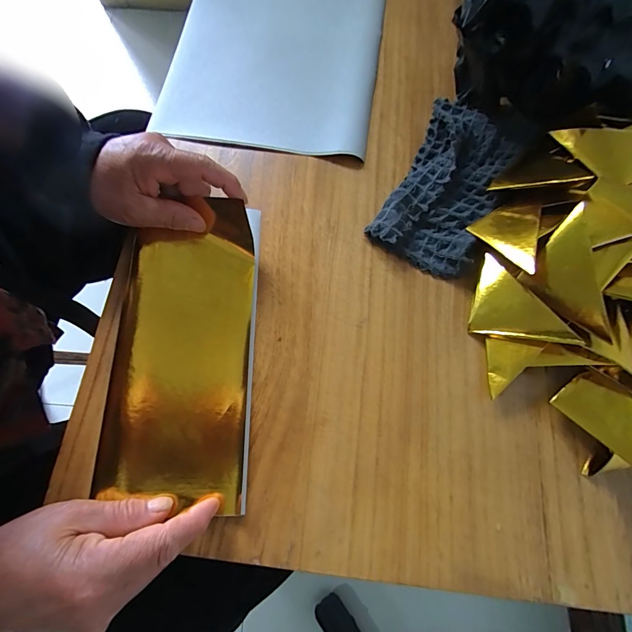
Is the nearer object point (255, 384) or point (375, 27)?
point (255, 384)

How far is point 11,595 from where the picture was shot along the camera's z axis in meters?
0.158

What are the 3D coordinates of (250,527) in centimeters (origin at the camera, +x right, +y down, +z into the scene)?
(-4.6, 15.0, 23.1)

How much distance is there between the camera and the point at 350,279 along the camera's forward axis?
0.974 feet

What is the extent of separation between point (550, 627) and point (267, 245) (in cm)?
83.6

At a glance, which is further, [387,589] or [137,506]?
[387,589]

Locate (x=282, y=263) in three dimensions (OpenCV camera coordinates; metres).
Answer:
(-0.029, -0.045, 0.301)

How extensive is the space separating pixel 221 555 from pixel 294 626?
52.9 centimetres

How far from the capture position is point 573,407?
246 millimetres

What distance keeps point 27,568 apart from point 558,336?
13.94 inches

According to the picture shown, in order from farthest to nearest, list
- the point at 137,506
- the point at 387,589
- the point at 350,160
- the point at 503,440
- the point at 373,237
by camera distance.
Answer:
the point at 387,589 > the point at 350,160 > the point at 373,237 > the point at 503,440 > the point at 137,506

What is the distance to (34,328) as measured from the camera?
0.326m

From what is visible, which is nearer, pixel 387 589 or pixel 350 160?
pixel 350 160

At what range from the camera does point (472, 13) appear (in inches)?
11.23

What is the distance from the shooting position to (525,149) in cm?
31.4

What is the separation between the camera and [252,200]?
1.038ft

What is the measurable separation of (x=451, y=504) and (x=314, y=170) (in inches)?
12.12

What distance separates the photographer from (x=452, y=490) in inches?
9.56

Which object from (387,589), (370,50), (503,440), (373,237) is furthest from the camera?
(387,589)

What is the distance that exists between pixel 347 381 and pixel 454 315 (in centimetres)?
10.8

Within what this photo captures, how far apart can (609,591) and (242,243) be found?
367 millimetres

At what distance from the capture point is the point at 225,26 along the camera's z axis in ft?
1.273

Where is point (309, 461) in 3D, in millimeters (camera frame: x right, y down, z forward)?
(-4, 109, 247)
